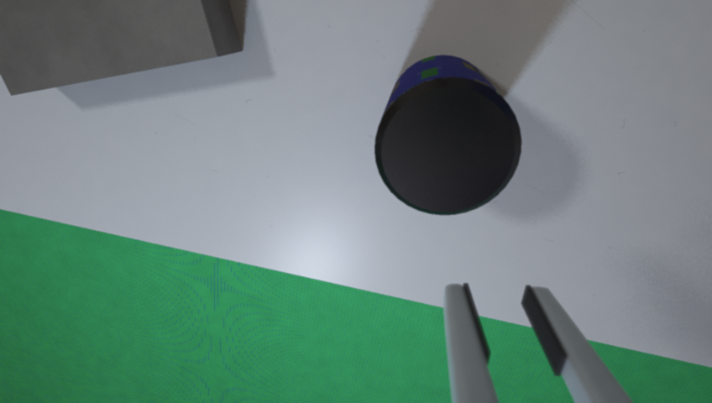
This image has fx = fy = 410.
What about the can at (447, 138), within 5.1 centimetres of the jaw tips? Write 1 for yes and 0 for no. 0
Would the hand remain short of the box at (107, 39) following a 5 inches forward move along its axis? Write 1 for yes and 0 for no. 1
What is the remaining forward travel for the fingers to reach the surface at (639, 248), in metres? About 0.191 metres
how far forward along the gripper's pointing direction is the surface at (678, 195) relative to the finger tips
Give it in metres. About 0.192 metres
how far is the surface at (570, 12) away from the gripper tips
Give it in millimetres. About 238 millimetres
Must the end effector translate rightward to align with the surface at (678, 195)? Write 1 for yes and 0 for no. 1
